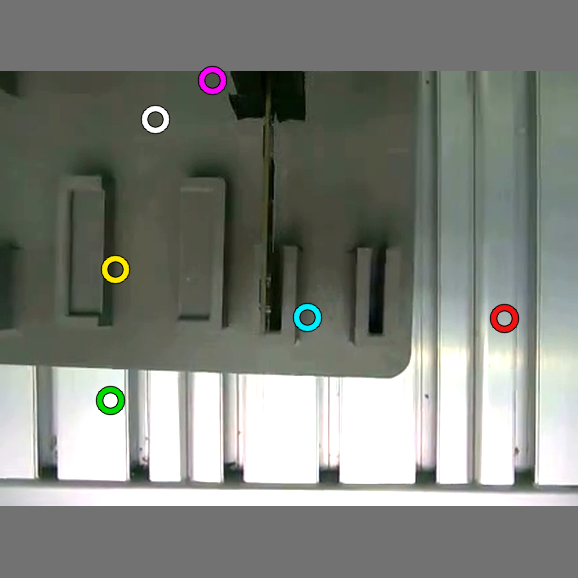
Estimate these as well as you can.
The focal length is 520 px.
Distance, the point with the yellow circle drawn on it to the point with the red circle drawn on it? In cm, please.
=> 15.7 cm
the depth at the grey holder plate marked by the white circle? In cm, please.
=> 20.9 cm
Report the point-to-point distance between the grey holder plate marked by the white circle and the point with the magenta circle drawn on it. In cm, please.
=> 2.7 cm
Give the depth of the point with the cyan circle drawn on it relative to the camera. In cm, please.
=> 20.5 cm
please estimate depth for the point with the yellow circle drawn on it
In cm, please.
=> 20.9 cm
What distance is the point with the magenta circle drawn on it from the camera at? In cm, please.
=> 20.8 cm
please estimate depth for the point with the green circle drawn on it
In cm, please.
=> 21.9 cm
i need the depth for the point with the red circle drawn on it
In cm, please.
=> 20.9 cm
